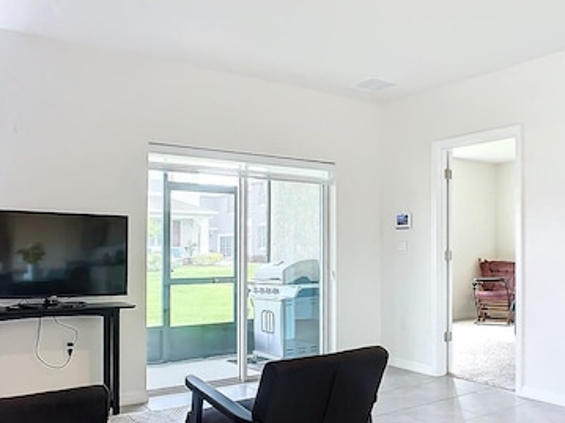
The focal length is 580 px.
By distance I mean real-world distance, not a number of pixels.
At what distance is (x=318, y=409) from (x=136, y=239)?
288 centimetres

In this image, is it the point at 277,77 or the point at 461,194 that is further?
the point at 461,194

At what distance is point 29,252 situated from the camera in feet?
13.9

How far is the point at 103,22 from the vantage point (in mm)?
4229

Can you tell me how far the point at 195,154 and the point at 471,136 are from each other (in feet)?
8.15

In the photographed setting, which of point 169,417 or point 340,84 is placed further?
point 340,84

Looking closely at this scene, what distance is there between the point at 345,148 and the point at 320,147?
33 cm

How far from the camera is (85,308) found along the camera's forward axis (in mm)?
4249

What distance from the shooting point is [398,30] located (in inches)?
163

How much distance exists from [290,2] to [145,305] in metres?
2.63

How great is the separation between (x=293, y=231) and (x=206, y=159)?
115cm

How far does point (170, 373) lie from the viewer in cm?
525

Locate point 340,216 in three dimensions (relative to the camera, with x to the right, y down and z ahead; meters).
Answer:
(0.61, 0.06, 6.01)

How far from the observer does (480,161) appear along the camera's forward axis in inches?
390

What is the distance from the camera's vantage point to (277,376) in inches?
87.4

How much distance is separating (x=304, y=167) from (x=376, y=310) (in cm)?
176

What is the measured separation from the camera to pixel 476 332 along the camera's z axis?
8.06m

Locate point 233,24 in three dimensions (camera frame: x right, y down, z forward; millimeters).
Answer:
(-320, -1272, 4145)

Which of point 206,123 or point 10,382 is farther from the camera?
point 206,123

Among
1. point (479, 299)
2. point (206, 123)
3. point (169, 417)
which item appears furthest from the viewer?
point (479, 299)

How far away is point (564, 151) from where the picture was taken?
4.45 meters

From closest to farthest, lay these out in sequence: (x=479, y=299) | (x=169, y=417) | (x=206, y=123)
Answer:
(x=169, y=417), (x=206, y=123), (x=479, y=299)

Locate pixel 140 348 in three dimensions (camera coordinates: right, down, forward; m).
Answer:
(-1.14, 1.12, 4.79)
